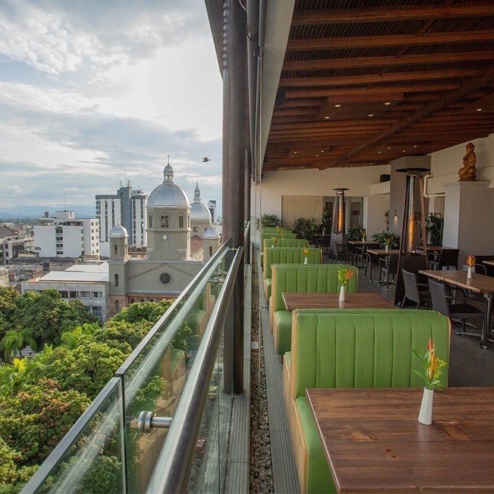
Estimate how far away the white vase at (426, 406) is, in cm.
173.0
